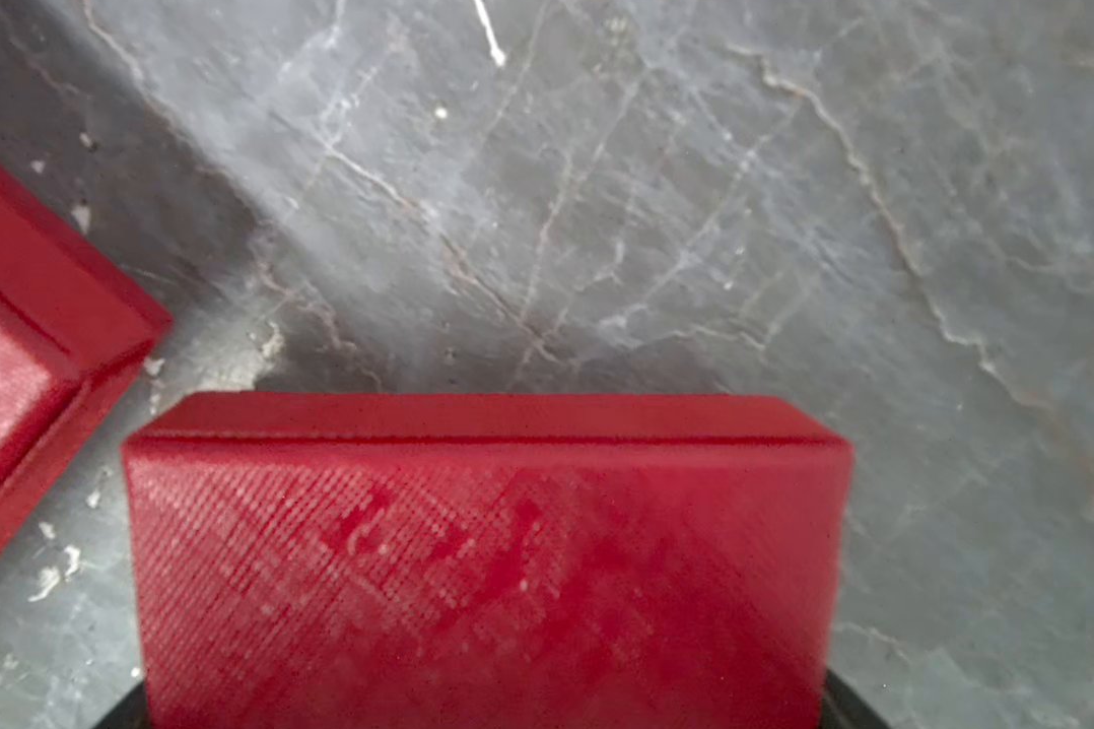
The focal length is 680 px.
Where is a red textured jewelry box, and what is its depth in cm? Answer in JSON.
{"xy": [484, 608], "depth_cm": 7.7}
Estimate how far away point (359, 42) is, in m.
0.104
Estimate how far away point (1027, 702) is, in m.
0.121
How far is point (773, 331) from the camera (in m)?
0.111
